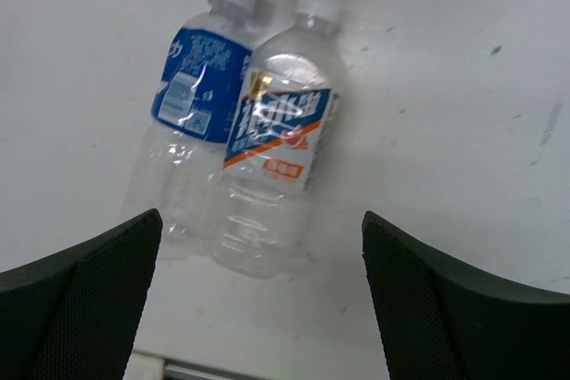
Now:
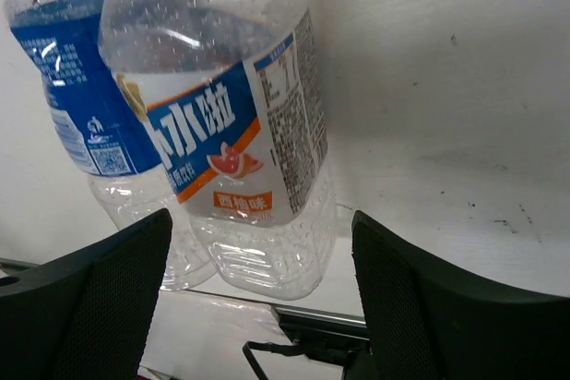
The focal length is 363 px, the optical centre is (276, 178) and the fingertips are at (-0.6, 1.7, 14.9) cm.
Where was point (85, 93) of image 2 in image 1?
[217, 77]
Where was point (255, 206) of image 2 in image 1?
[290, 172]
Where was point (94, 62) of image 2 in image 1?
[234, 66]
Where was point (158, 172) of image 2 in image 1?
[212, 146]
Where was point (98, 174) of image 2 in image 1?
[181, 126]
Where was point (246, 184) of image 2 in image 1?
[294, 155]
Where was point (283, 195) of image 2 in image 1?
[306, 174]
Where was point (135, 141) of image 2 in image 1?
[219, 117]
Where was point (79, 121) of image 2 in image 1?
[201, 89]
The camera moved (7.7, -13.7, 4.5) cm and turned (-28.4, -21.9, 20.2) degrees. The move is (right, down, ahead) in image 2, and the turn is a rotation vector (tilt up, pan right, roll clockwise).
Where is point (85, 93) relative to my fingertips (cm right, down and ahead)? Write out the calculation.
In image 1: (217, 77)
Lens distortion: small
With the camera's turn undone = (217, 77) rotated by (28.4, 21.9, -20.2) degrees = (281, -155)
Parallax in y = -155 - 93 = -248 px
Pixels from centre = -155 - 178 = -333 px
Depth = (focal length * move down - pixels from centre * move ahead) / parallax = (363 * (-13.7) - (-333) * 4.5) / (-248) = (-4973.1 - (-1498.5)) / (-248) = -3474.6 / (-248) = 14.0 cm
Right of the camera = (x - centre x) * depth / focal length = (85 - 276) * 14.0 / 363 = -7.4 cm
Down from the camera = (y - centre y) * depth / focal length = (93 - 178) * 14.0 / 363 = -3.3 cm
From the fingertips = (right, down, depth) - fingertips = (-7.4, -3.3, 14.0) - (-0.6, 1.7, 14.9) = (-6.8, -5.0, -0.9) cm
If I closed now, would that point be between the fingertips? no
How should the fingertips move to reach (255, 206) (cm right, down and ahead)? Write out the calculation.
In image 1: (290, 172)
Lens distortion: small
With the camera's turn undone = (290, 172) rotated by (28.4, 21.9, -20.2) degrees = (411, -71)
Parallax in y = -71 - 206 = -277 px
Pixels from centre = -71 - 178 = -249 px
Depth = (focal length * move down - pixels from centre * move ahead) / parallax = (363 * (-13.7) - (-249) * 4.5) / (-277) = (-4973.1 - (-1120.5)) / (-277) = -3852.6 / (-277) = 13.9 cm
Right of the camera = (x - centre x) * depth / focal length = (255 - 276) * 13.9 / 363 = -0.8 cm
Down from the camera = (y - centre y) * depth / focal length = (206 - 178) * 13.9 / 363 = 1.1 cm
From the fingertips = (right, down, depth) - fingertips = (-0.8, 1.1, 13.9) - (-0.6, 1.7, 14.9) = (-0.2, -0.6, -1.0) cm
If I closed now, would that point be between the fingertips? maybe
